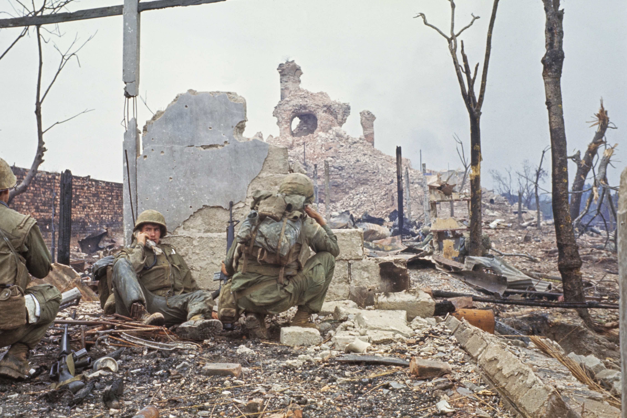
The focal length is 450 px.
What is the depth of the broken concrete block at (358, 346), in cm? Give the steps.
Opposite edges: (346, 345), (370, 346)
Physical size ≈ 18.3 cm
Size in the image = √((370 − 346)² + (346 − 345)²) = 24 px
Depth = focal length × physical size ÷ size in the image = 450 × 18.3 ÷ 24 = 343.1 cm
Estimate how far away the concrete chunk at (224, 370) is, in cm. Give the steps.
Opposite edges: (202, 368), (241, 370)
Physical size ≈ 25.7 cm
Size in the image = √((241 − 202)² + (370 − 368)²) = 39 px
Depth = focal length × physical size ÷ size in the image = 450 × 25.7 ÷ 39 = 296.5 cm
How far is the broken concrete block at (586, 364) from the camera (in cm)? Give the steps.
Opposite edges: (571, 352), (598, 373)
Physical size ≈ 30.1 cm
Size in the image = √((598 − 571)² + (373 − 352)²) = 34 px
Depth = focal length × physical size ÷ size in the image = 450 × 30.1 ÷ 34 = 398.4 cm
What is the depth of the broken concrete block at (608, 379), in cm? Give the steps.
Opposite edges: (595, 377), (621, 377)
Physical size ≈ 20.9 cm
Size in the image = 621 − 595 = 26 px
Depth = focal length × physical size ÷ size in the image = 450 × 20.9 ÷ 26 = 361.7 cm
